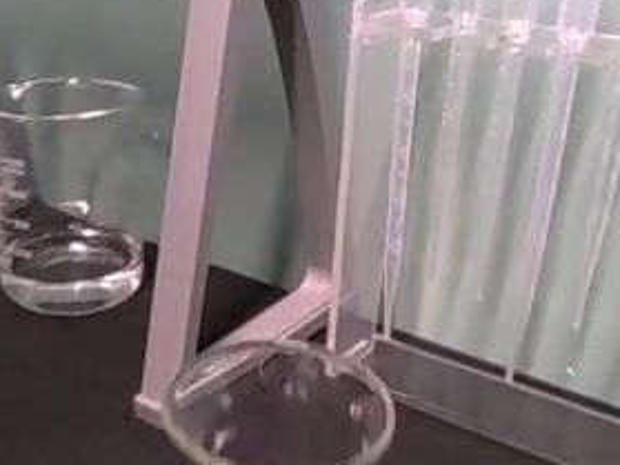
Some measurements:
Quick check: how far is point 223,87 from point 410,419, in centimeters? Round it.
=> Straight line: 18 cm.
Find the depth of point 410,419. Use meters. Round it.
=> Point 410,419 sits about 0.42 m away.
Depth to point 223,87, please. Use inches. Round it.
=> 15 in.
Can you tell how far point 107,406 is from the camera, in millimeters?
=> Close to 415 mm.
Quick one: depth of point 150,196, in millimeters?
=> That's 587 mm.
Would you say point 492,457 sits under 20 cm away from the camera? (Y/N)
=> N
